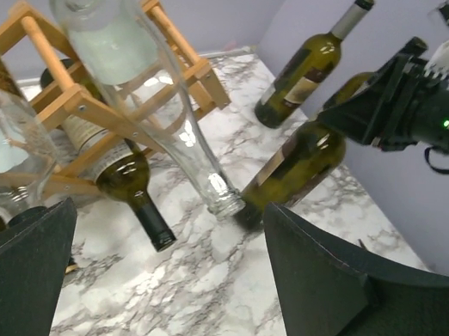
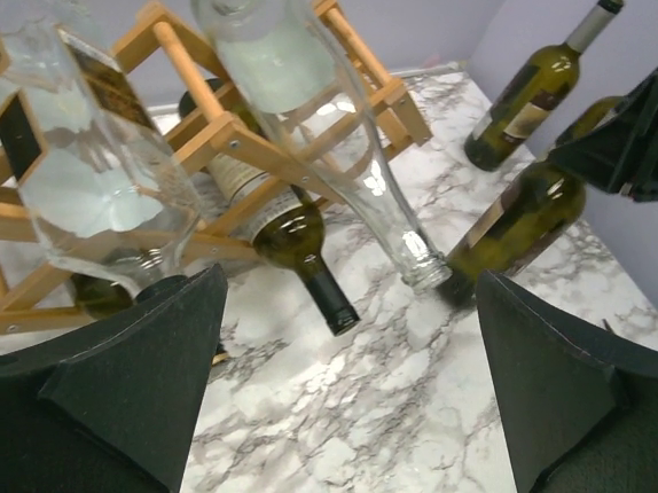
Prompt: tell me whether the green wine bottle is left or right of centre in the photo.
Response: right

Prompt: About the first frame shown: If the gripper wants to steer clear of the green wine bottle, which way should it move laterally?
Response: left

